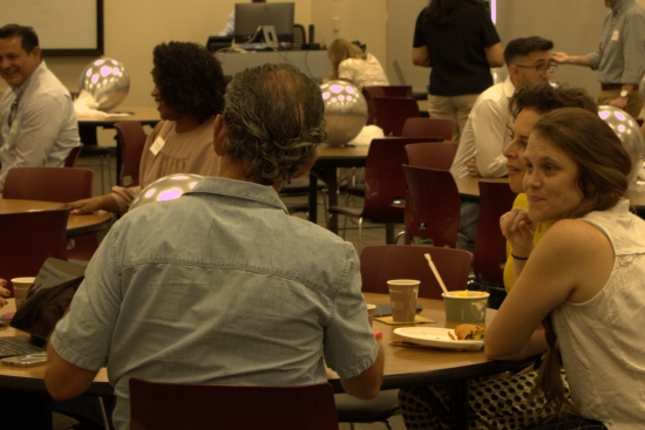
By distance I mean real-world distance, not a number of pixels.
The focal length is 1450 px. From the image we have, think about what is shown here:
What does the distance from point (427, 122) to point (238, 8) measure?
5825 millimetres

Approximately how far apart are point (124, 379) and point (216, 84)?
231cm

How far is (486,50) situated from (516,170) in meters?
6.03

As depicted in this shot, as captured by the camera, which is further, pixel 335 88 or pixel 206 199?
pixel 335 88

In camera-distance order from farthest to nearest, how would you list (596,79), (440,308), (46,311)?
(596,79)
(440,308)
(46,311)

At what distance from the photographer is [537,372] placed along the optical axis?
327cm

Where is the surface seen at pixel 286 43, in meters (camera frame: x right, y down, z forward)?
(-0.33, -1.59, 13.47)

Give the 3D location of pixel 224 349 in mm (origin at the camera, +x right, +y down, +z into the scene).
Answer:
(-166, 228, 2452)

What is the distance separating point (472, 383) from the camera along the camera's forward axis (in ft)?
11.0

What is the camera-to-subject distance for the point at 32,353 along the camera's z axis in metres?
2.92

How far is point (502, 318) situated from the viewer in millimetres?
2869

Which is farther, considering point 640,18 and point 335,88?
point 640,18

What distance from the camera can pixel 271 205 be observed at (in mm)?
2500

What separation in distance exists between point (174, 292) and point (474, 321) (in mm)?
884

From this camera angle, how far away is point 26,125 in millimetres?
6437

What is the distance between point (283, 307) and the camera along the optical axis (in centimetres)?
244

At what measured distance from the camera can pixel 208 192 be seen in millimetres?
2491

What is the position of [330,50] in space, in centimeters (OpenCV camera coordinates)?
(6, -125, 1100)

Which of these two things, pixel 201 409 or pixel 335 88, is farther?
pixel 335 88

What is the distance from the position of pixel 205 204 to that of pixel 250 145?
0.13m

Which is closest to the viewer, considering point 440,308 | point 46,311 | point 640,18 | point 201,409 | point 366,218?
point 201,409

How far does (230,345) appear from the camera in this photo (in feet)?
8.04

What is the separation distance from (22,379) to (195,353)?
45 cm
